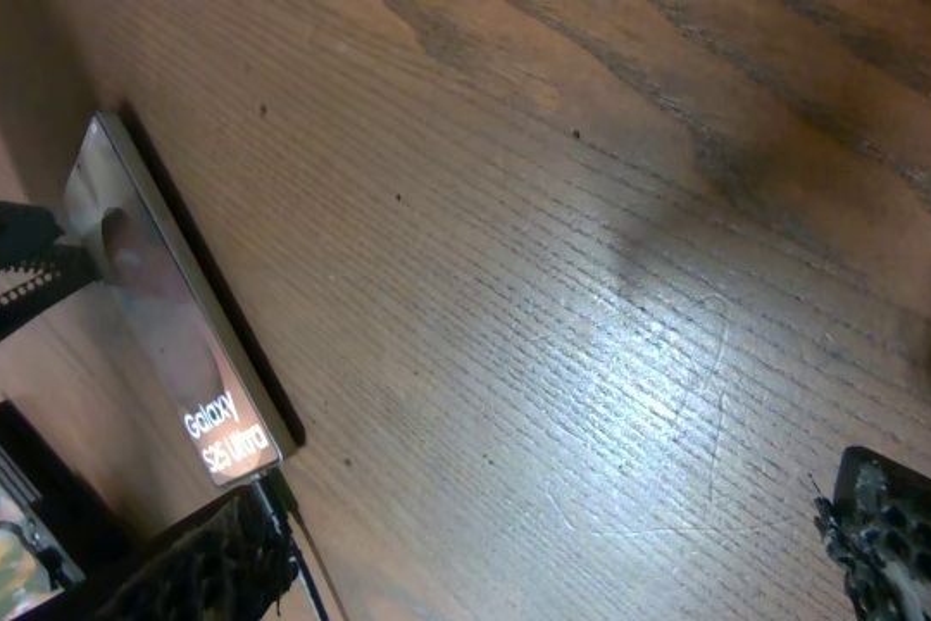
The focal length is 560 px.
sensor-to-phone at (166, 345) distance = 10.4 inches.
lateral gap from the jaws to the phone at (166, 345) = 6.8 inches to the left.
